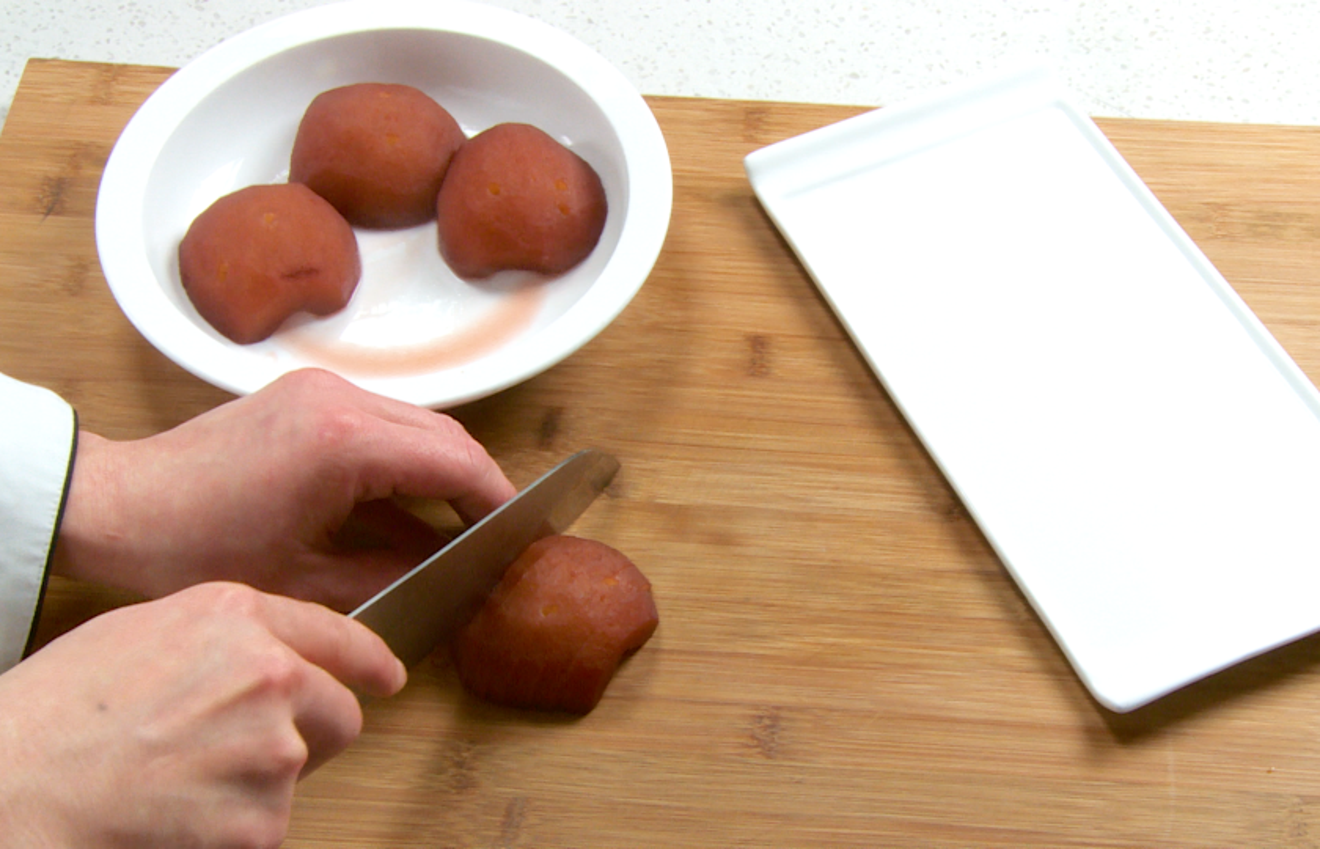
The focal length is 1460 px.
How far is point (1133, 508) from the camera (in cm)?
62.7
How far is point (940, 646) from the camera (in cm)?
60.3
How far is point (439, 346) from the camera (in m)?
0.66
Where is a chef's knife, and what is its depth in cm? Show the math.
Position in the image: (480, 558)
Opposite edges: (382, 637), (608, 455)
Span in the image = √((608 - 382)² + (637 - 455)²) = 290 px
Physical span ≈ 11.5 cm
Depth = focal length · physical span / span in the image = 1460 · 11.5 / 290 = 57.9 cm
